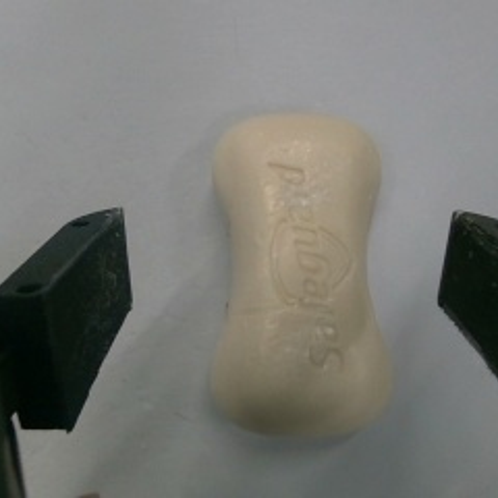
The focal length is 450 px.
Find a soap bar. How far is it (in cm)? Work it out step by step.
Position in the image: (301, 370)
Edges: (301, 115), (301, 434)
Apparent span = 434 - 115 = 319 px
Real span: about 8.9 cm
Depth = focal length * real span / apparent span = 450 * 8.9 / 319 = 12.6 cm
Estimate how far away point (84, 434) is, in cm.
14.0
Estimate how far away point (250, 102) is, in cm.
16.1
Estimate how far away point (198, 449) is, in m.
0.141
